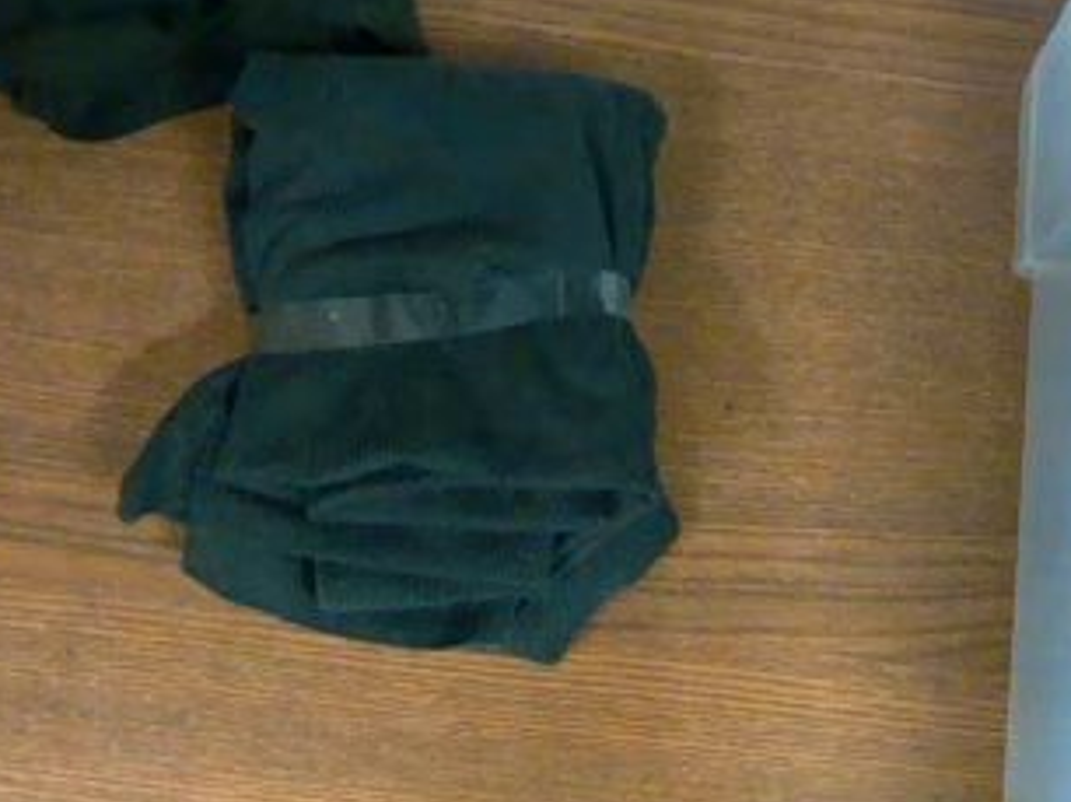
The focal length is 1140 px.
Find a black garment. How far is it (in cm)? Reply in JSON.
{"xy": [411, 488], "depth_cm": 28.3}
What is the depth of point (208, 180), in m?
0.333
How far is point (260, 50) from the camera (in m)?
0.305
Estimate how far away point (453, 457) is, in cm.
27.9
